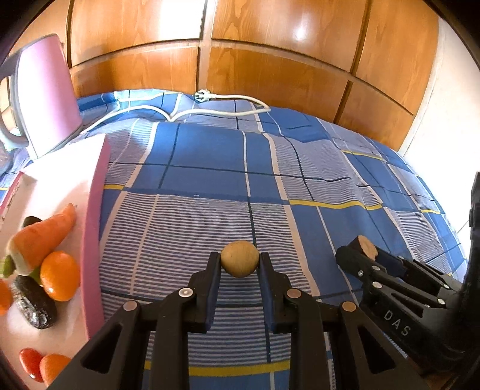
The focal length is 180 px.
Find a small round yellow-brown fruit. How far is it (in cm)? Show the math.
Pixel: (239, 256)
Opposite edges: (220, 259), (258, 259)
Size in the image = 258 - 220 = 38 px
Actual size: about 2.4 cm
Depth = focal length * actual size / size in the image = 180 * 2.4 / 38 = 11.4 cm
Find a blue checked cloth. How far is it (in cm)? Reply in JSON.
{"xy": [292, 183], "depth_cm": 22.3}
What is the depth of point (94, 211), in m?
0.128
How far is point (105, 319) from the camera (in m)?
0.086
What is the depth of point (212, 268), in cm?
10.0
